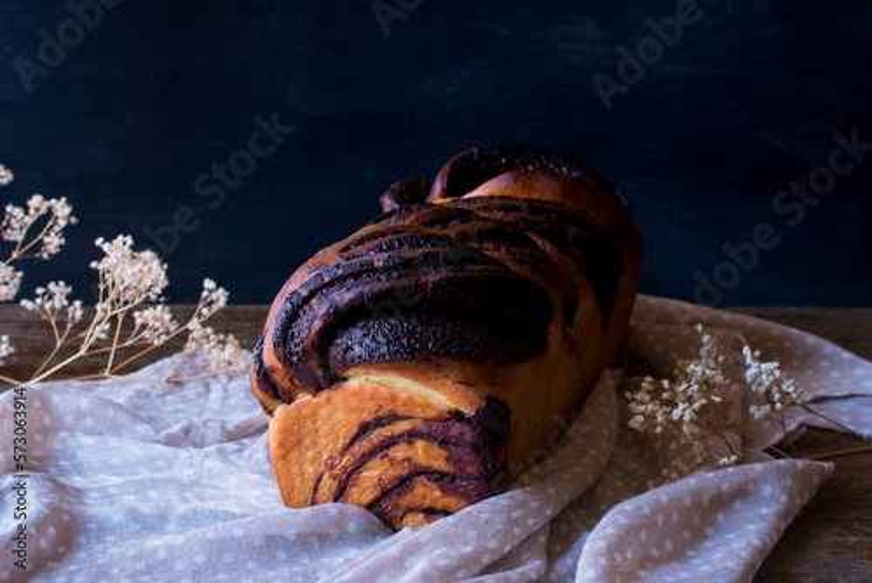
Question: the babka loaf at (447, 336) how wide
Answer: 12.2 cm.

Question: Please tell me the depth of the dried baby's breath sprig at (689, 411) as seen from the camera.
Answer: 64.8 cm.

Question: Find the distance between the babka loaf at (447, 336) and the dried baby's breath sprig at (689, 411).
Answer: 13.0 cm.

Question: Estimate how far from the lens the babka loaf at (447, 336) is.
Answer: 59.1 cm.

